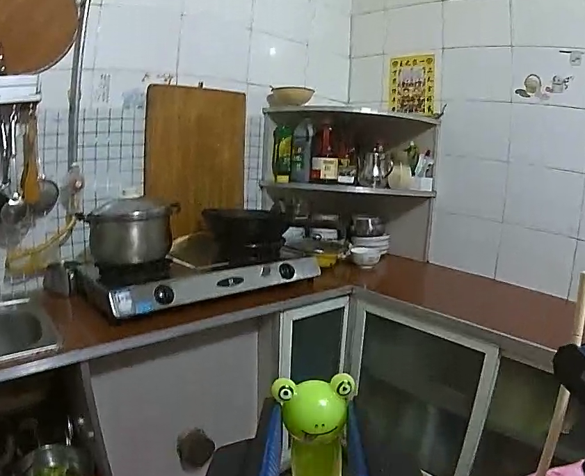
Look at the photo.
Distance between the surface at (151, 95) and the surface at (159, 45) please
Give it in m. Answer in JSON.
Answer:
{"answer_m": 0.2}
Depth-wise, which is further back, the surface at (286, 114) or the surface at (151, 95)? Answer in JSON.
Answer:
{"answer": "surface at (286, 114)"}
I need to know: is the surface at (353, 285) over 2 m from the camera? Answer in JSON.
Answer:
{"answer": false}
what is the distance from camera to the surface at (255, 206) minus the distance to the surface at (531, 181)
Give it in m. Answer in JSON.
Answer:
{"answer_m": 0.4}
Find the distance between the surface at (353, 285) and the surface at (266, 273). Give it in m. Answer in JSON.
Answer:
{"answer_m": 0.3}
